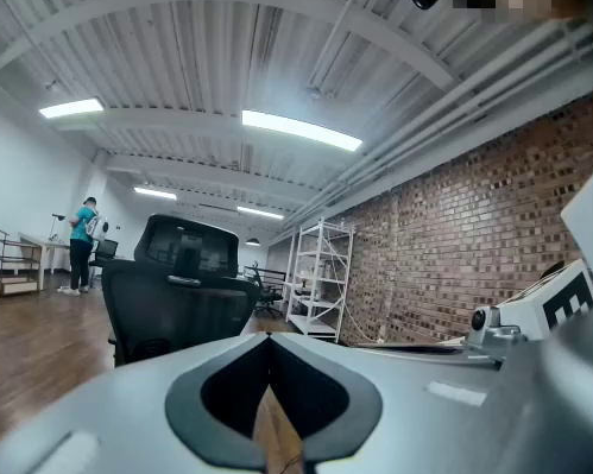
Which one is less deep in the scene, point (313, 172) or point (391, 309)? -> Point (391, 309)
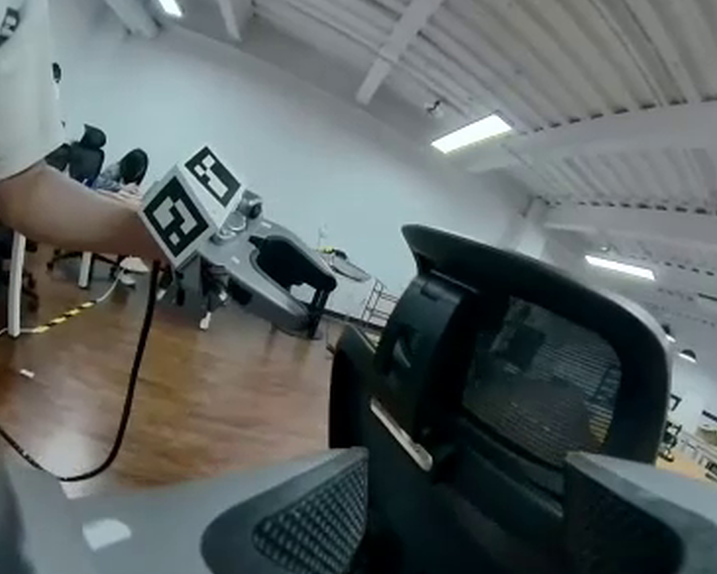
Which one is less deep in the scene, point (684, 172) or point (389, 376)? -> Point (389, 376)
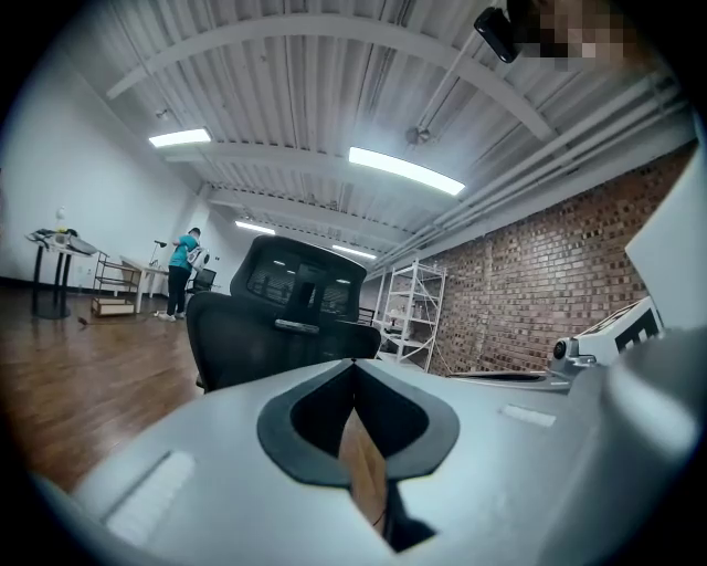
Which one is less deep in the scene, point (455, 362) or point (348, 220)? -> Point (455, 362)
